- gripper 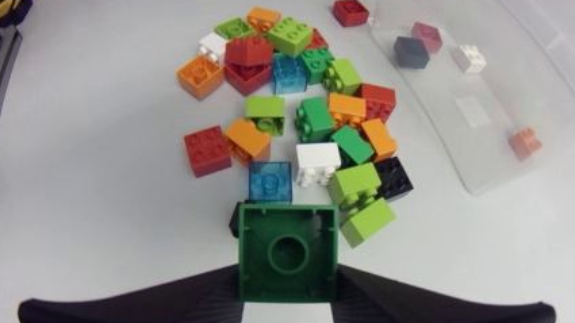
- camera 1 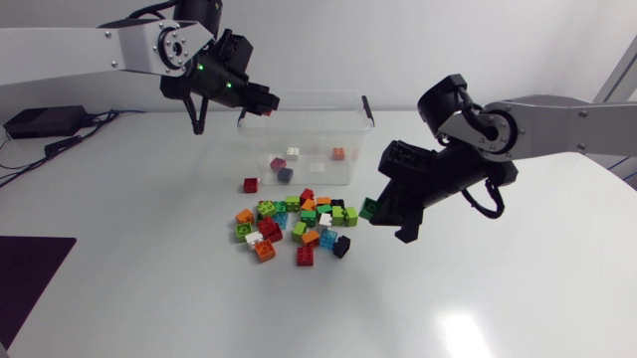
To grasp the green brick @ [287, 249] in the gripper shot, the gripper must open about 0.032 m.
